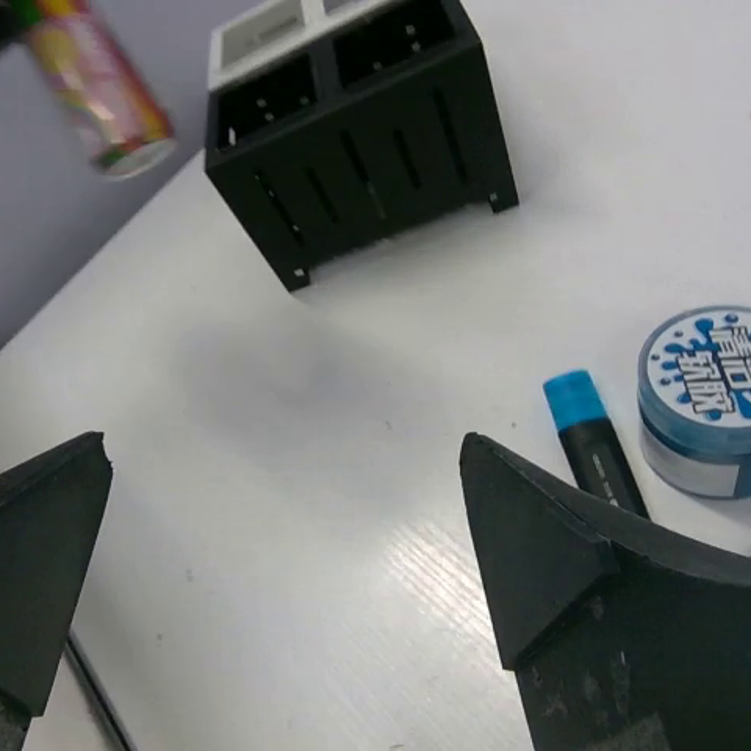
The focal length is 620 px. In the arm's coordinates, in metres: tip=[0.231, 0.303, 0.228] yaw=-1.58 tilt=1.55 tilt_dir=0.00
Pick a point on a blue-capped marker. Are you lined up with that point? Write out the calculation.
Blue-capped marker: at (582, 431)
Going straight down, the gripper lands at: (486, 655)
Gap right in the image ≈ 0.072 m
Gap up in the image ≈ 0.099 m
Image right, in the arm's axes = (cos(yaw), sin(yaw)) = (cos(-1.58), sin(-1.58)) = (-0.009, -1.000)
Image up, in the arm's axes = (-sin(yaw), cos(yaw)) = (1.000, -0.009)
Move = gap right · image right + gap up · image up = 0.072 · (-0.009, -1.000) + 0.099 · (1.000, -0.009) = (0.098, -0.073) m
New position = tip + move = (0.231, 0.303) + (0.098, -0.073) = (0.329, 0.230) m
Distance to move = √(0.098² + (-0.073)²) = 0.122 m
Lined up (within 0.02 m)? 0.122 ≥ 0.02, so no
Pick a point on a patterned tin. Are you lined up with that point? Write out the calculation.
Patterned tin: at (718, 399)
Going straight down, the gripper lands at: (486, 655)
Gap right in the image ≈ 0.123 m
Gap up in the image ≈ 0.069 m
Image right, in the arm's axes = (cos(yaw), sin(yaw)) = (cos(-1.58), sin(-1.58)) = (-0.009, -1.000)
Image up, in the arm's axes = (-sin(yaw), cos(yaw)) = (1.000, -0.009)
Move = gap right · image right + gap up · image up = 0.123 · (-0.009, -1.000) + 0.069 · (1.000, -0.009) = (0.068, -0.124) m
New position = tip + move = (0.231, 0.303) + (0.068, -0.124) = (0.299, 0.179) m
Distance to move = √(0.068² + (-0.124)²) = 0.141 m
Lined up (within 0.02 m)? 0.141 ≥ 0.02, so no
